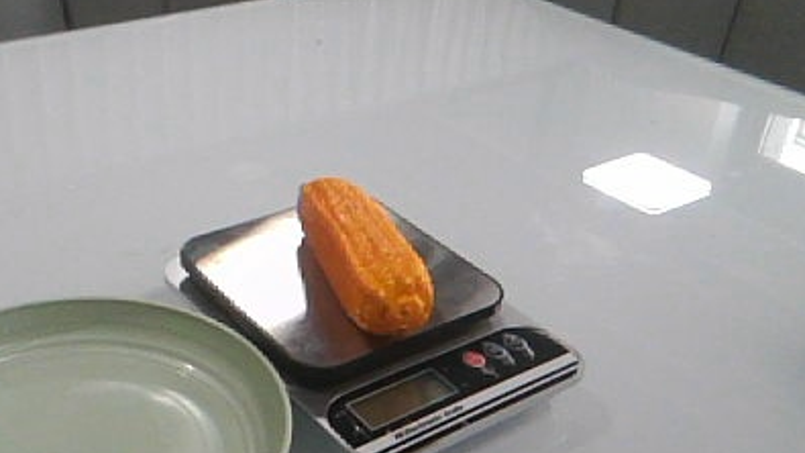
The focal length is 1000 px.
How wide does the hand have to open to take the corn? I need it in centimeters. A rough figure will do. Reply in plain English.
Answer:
The corn: about 4 cm.
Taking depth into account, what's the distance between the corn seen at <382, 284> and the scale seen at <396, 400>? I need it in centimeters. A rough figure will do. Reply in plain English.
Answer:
Estimated: 6 cm.
